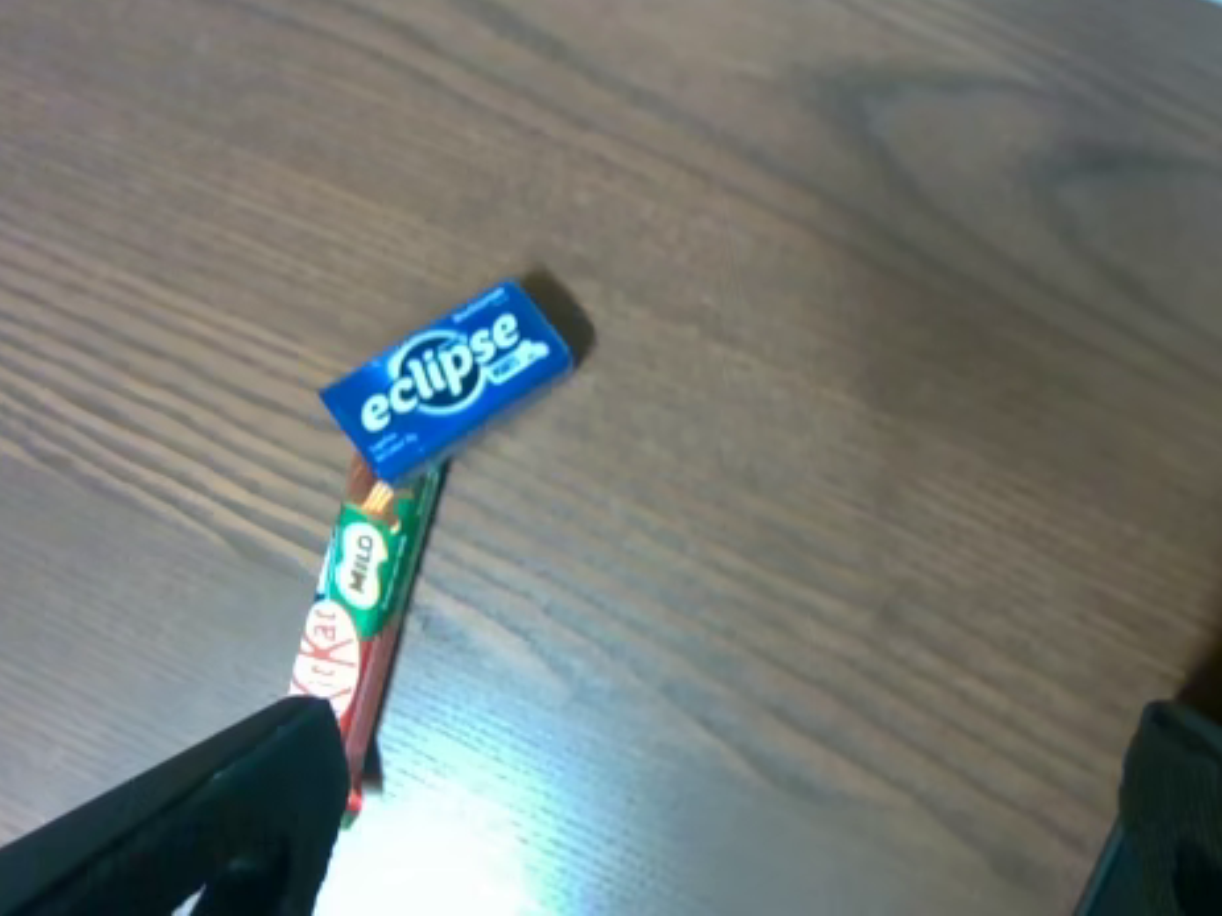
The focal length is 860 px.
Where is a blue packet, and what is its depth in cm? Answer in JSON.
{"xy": [489, 352], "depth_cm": 29.7}
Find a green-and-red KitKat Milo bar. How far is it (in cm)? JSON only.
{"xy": [365, 582], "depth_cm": 29.4}
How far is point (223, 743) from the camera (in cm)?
7.9
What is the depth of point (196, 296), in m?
0.329
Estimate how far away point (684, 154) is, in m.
0.338
